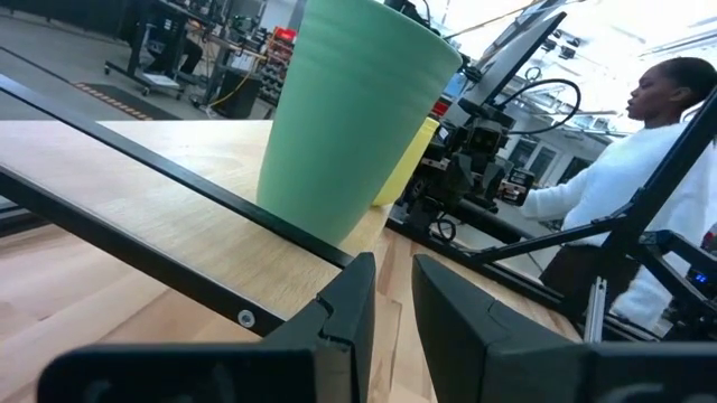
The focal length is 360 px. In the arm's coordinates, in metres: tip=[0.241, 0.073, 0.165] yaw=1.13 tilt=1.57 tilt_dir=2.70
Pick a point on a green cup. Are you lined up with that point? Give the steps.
Green cup: at (348, 123)
Going straight down, the gripper lands at: (332, 380)
Gap right in the image ~ -0.029 m (measured parallel to the ground, though from here the point appears right of the landing spot)
Gap up in the image ~ 0.085 m
Image right, in the arm's axes = (cos(yaw), sin(yaw)) = (cos(1.13), sin(1.13)) = (0.427, 0.904)
Image up, in the arm's axes = (-sin(yaw), cos(yaw)) = (-0.904, 0.427)
Move = gap right * image right + gap up * image up = -0.029 * (0.427, 0.904) + 0.085 * (-0.904, 0.427) = (-0.089, 0.010) m
New position = tip + move = (0.241, 0.073) + (-0.089, 0.010) = (0.152, 0.083) m
Distance to move = sqrt((-0.089)**2 + 0.010**2) = 0.090 m
Lined up (within 0.02 m)? 0.090 >= 0.02, so no
